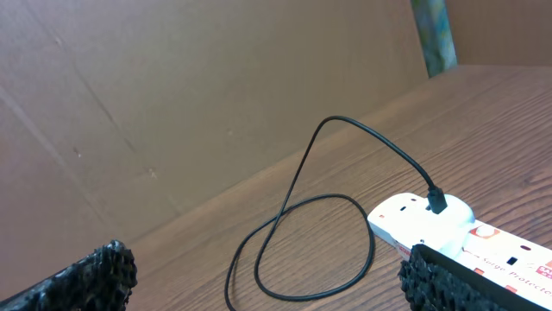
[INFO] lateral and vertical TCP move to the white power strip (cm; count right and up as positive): [18.6, -9.6]
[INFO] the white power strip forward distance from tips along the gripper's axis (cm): 9.5
